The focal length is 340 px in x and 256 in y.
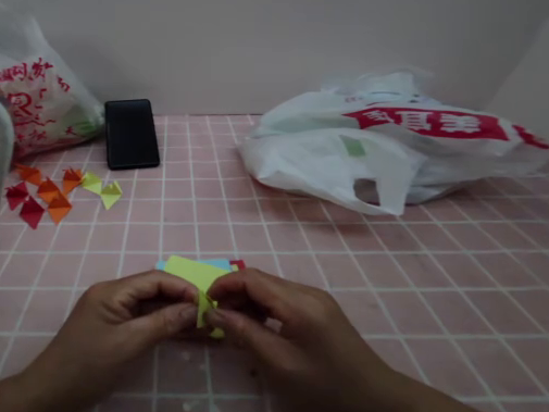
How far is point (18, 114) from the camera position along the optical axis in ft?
1.063

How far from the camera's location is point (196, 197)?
44.0 centimetres

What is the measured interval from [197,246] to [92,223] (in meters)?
0.130

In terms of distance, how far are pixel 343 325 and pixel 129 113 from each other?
44.7 cm

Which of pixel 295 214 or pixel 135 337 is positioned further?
pixel 295 214

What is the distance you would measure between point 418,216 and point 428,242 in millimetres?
47

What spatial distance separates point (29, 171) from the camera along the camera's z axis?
0.396 m

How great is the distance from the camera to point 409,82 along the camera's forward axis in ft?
1.975

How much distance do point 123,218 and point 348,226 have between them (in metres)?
0.263

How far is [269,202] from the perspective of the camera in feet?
1.506

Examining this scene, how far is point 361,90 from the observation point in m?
0.581

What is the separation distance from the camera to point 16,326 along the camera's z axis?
283mm

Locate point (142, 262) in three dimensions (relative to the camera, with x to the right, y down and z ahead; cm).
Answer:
(-13.3, 7.9, 35.5)

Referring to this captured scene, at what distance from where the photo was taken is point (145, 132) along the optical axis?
483 millimetres

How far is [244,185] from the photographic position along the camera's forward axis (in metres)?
0.474

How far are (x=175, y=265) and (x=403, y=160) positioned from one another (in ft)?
0.910

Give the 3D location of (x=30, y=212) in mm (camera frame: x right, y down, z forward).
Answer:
(-291, 21, 366)

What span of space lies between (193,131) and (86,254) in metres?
0.324

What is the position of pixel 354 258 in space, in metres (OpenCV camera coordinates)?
(0.075, 0.067, 0.417)
